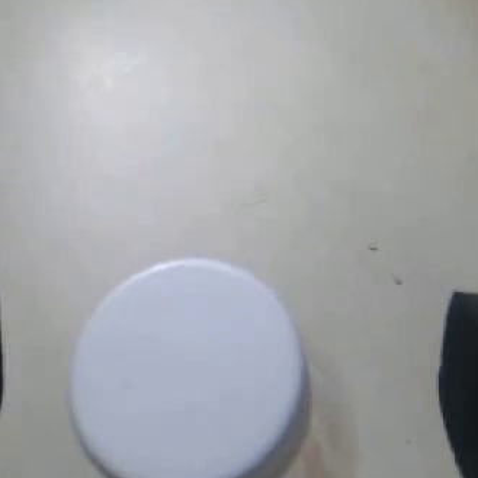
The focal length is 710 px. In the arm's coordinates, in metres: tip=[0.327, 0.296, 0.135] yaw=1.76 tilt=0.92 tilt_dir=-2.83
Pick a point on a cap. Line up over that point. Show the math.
Cap: pixel (209, 445)
Where the gripper would land: (225, 339)
Offset right in the image ≈ 0.000 m
Offset up in the image ≈ -0.018 m
Image right, in the arm's axes = (cos(yaw), sin(yaw)) = (cos(1.76), sin(1.76)) = (-0.188, 0.982)
Image up, in the arm's axes = (-sin(yaw), cos(yaw)) = (-0.982, -0.188)
Move = offset right × image right + offset up × image up = 0.000 × (-0.188, 0.982) + (-0.018) × (-0.982, -0.188) = (0.018, 0.003) m
Target = tip + move = (0.327, 0.296) + (0.018, 0.003) = (0.345, 0.299) m
Length of the move = √(0.018² + 0.003²) = 0.018 m
Lined up to begin with (within 0.02 m)? 0.018 < 0.02, so yes
